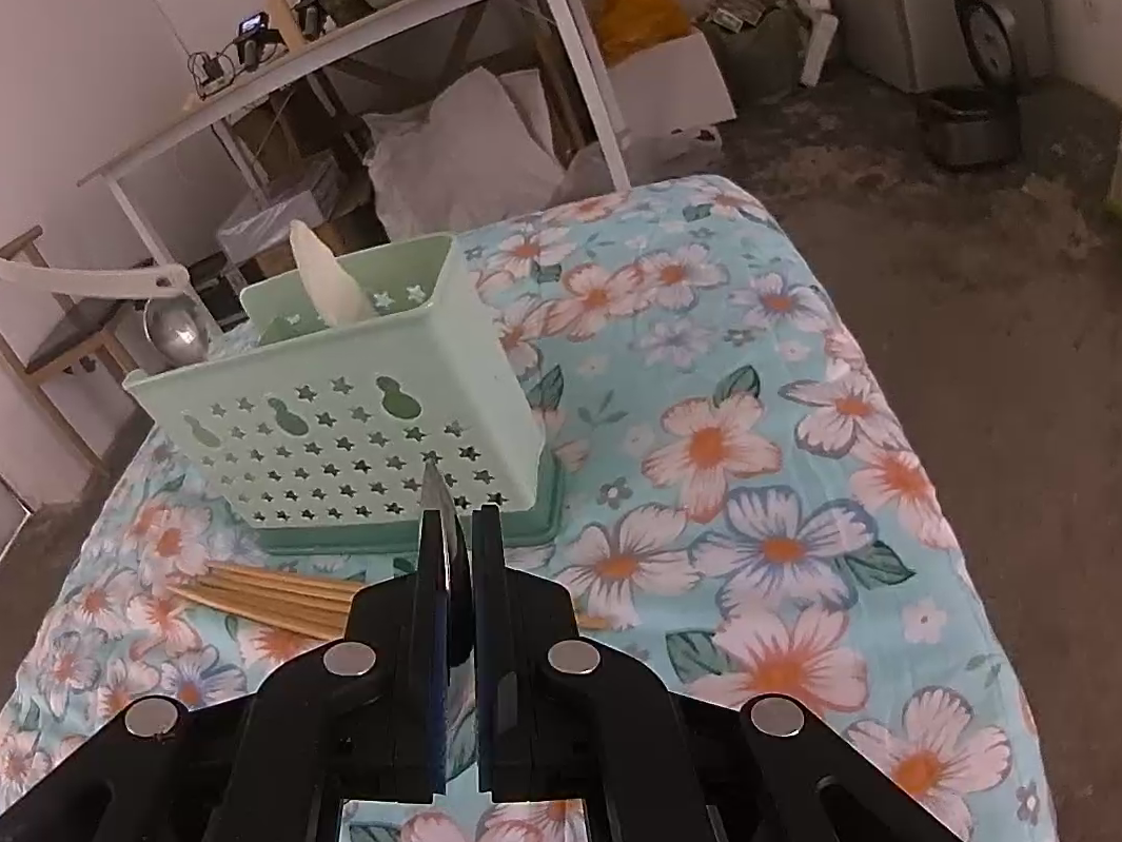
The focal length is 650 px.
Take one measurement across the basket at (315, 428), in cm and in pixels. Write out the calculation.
True size ≈ 15.4 cm
Edge pixels: (276, 276), (397, 551)
Apparent size = sqrt((397 - 276)^2 + (551 - 276)^2) = 300 px
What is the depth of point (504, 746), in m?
0.07
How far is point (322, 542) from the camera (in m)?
0.35
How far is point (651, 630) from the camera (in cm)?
23.5
